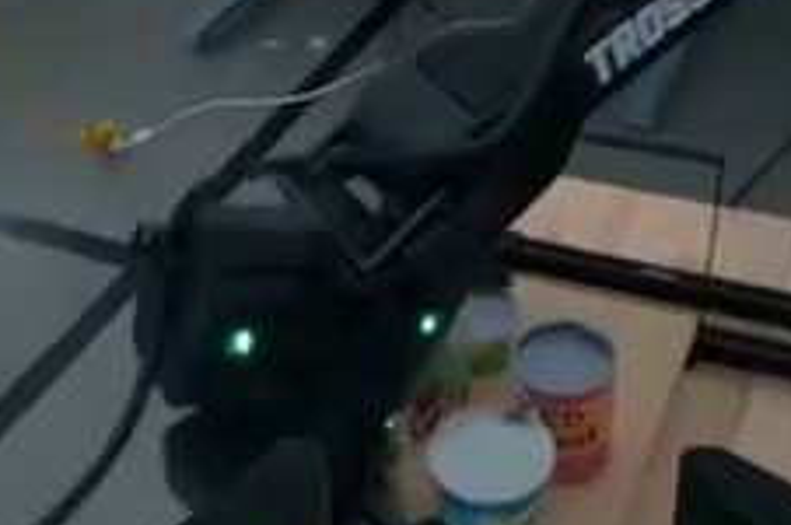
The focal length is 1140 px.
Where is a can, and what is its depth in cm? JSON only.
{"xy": [568, 358], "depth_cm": 67.3}
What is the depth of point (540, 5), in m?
0.44
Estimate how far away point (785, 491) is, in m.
0.09
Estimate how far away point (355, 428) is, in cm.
46.1
